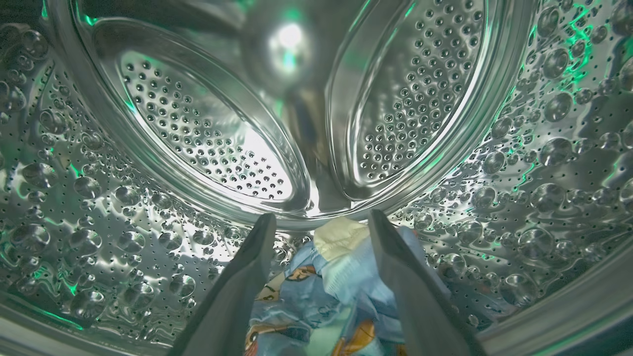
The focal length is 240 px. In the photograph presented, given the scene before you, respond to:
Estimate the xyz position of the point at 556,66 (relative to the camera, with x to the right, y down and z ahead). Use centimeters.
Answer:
(21.4, -11.1, 20.7)

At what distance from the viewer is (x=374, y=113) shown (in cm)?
33.3

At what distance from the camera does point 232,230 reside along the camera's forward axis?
0.37 m

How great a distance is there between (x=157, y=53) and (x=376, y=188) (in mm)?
350

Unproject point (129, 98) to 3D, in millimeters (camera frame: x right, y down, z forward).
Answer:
(-252, -122, 314)

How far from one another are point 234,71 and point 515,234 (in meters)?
0.34

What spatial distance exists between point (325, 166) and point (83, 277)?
30.0cm

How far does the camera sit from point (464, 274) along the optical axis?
0.748 feet

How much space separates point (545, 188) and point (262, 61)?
0.31 metres

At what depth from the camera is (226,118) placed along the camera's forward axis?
1.077 ft

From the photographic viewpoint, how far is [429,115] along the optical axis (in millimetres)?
337

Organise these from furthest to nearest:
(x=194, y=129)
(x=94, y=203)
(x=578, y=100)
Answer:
1. (x=194, y=129)
2. (x=94, y=203)
3. (x=578, y=100)

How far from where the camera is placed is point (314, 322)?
181 millimetres

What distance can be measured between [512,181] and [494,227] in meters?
0.05

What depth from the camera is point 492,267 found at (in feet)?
0.70

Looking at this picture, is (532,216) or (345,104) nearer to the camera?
(532,216)

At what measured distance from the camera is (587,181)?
173 mm

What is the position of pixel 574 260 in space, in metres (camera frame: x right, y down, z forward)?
(0.189, 0.053, 0.170)

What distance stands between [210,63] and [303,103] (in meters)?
0.12

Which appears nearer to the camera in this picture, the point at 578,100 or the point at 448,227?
the point at 578,100

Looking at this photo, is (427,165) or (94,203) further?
(427,165)

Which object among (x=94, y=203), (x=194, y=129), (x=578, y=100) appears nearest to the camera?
(x=578, y=100)

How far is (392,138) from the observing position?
357 millimetres
